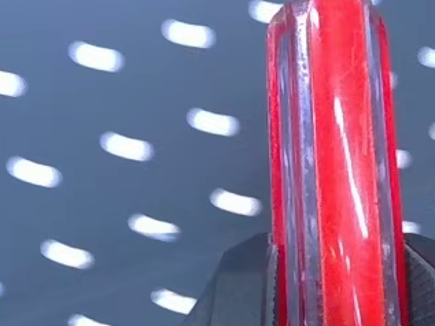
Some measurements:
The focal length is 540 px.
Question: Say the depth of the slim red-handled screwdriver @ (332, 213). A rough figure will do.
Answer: 83 millimeters

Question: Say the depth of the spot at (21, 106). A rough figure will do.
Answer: 146 millimeters

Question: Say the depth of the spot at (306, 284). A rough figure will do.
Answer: 84 millimeters

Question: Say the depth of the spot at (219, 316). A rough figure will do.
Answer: 70 millimeters

